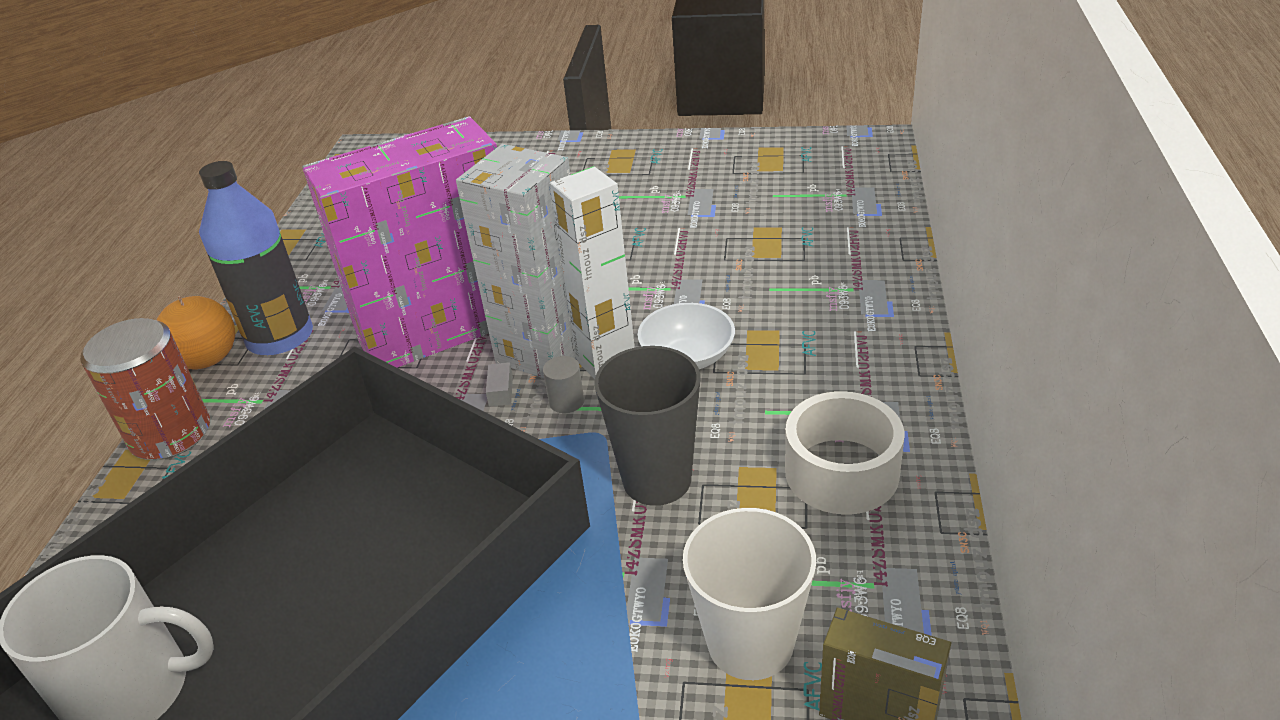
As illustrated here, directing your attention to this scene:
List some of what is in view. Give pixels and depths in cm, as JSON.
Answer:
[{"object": "bottle", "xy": [252, 265], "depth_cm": 96.8}, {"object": "bowl", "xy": [689, 331], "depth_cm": 99.7}]

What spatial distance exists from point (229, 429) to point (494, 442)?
28.7cm

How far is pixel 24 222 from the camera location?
2856 millimetres

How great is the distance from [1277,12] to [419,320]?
11.100ft

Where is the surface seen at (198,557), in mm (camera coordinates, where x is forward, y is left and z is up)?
(825, 355, -159)

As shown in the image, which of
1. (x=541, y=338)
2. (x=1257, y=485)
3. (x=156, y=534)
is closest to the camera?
(x=1257, y=485)

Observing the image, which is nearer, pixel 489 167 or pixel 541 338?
pixel 489 167

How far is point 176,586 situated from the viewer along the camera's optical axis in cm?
80.3

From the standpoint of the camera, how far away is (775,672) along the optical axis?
70.3cm

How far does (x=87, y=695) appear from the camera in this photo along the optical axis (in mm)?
669

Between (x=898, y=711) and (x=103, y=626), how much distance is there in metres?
0.560

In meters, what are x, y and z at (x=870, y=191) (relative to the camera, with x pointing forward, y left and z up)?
(1.185, -0.266, 0.194)

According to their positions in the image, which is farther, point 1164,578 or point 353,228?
point 353,228

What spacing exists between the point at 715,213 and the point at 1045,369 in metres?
0.604

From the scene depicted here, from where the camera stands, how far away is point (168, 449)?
915 mm

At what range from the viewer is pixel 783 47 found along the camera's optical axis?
11.053ft

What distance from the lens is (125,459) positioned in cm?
92.9

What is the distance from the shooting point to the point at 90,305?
98.63 inches
